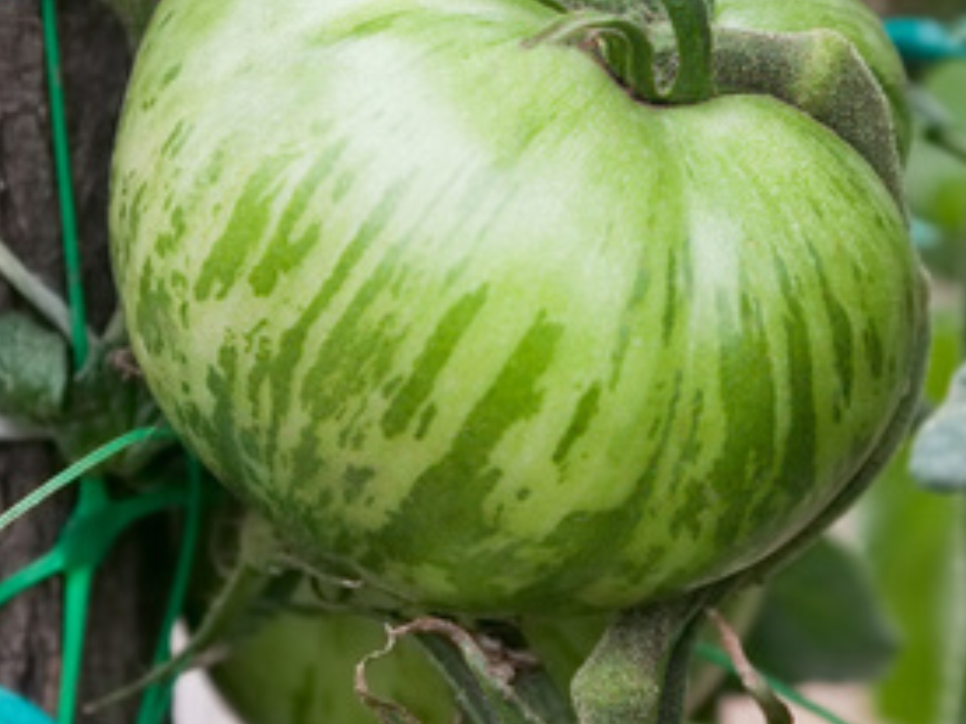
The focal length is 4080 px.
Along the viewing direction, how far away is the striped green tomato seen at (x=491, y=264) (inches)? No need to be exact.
Depth: 13 in.

